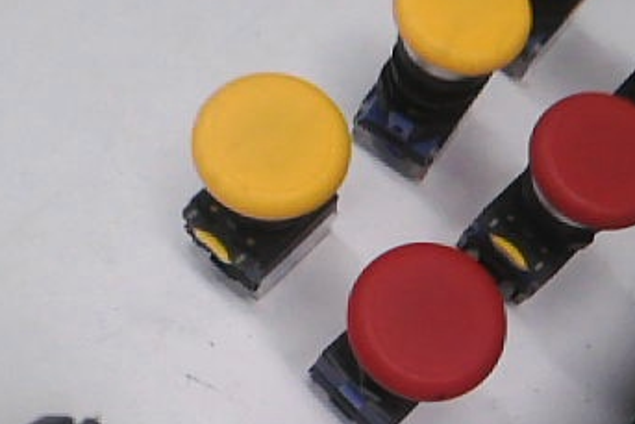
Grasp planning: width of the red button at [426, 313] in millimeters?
37
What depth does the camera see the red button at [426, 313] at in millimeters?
212
